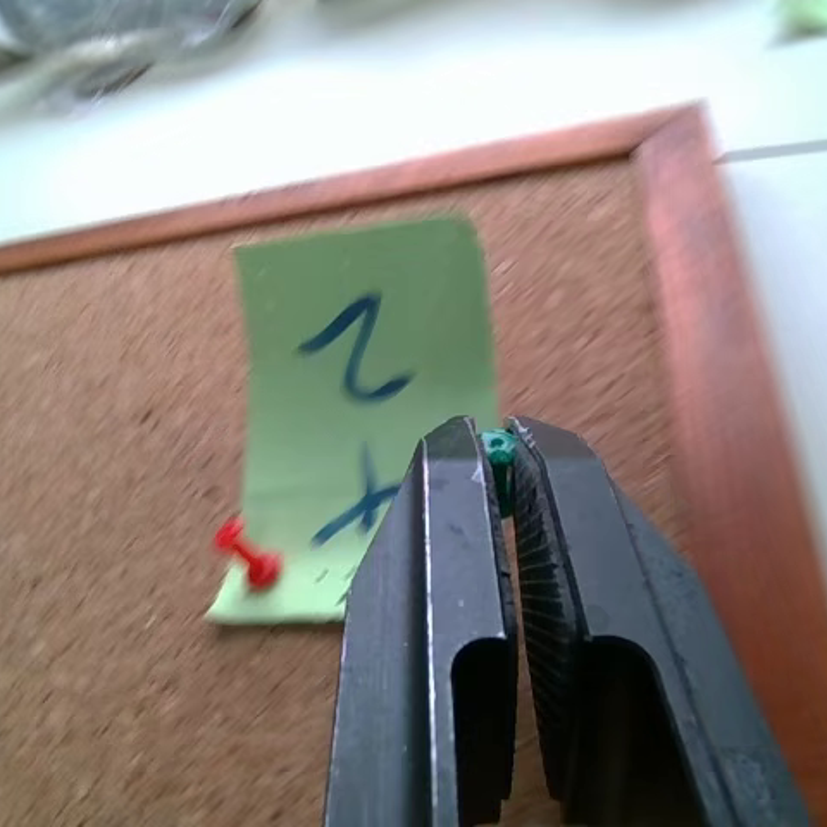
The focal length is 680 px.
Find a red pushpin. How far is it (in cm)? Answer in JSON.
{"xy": [250, 557], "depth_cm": 11.7}
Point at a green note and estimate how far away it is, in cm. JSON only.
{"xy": [360, 416], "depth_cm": 13.1}
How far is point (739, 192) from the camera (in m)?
0.17
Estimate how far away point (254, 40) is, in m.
0.34
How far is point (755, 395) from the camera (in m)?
0.12
